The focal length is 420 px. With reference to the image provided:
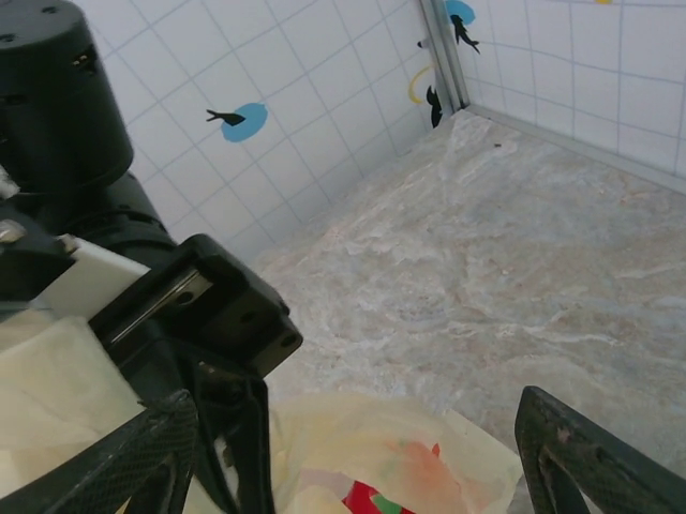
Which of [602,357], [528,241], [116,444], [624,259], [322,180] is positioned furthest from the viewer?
[322,180]

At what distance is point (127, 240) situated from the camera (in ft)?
0.567

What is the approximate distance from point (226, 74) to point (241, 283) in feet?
1.930

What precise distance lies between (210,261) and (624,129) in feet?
1.999

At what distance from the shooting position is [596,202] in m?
0.528

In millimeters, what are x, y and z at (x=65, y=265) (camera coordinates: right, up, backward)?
(-75, -2, -111)

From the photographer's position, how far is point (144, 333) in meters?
0.135

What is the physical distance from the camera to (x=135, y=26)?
0.564 metres

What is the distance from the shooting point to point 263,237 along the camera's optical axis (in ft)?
2.682

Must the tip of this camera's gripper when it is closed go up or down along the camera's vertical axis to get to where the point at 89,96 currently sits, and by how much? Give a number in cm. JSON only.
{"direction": "up", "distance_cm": 9.3}

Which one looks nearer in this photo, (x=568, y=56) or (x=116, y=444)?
(x=116, y=444)

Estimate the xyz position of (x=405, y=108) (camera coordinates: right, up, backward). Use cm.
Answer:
(11.4, 28.9, -81.2)

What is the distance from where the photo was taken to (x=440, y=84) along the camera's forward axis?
80.9cm

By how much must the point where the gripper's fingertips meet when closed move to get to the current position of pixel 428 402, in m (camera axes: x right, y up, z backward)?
(0.086, -0.122, -0.358)

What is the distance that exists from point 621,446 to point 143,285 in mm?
138

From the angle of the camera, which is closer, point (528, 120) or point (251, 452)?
point (251, 452)

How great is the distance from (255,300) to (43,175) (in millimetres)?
93

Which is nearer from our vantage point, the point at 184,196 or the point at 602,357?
the point at 602,357

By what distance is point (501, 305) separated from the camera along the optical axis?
1.611 ft

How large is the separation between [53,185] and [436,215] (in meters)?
0.538

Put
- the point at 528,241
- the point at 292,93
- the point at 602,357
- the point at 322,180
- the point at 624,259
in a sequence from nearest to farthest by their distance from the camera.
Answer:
the point at 602,357 → the point at 624,259 → the point at 528,241 → the point at 292,93 → the point at 322,180

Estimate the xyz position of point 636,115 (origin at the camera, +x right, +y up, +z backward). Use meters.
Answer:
(0.365, 0.180, -0.523)

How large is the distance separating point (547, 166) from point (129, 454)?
64.9 centimetres

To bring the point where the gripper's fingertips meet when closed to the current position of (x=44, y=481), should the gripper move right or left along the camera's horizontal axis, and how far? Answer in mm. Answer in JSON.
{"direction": "left", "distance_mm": 44}

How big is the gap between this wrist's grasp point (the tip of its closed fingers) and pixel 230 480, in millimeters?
81

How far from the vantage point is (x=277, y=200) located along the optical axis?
2.596 ft

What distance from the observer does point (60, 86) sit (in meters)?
0.142
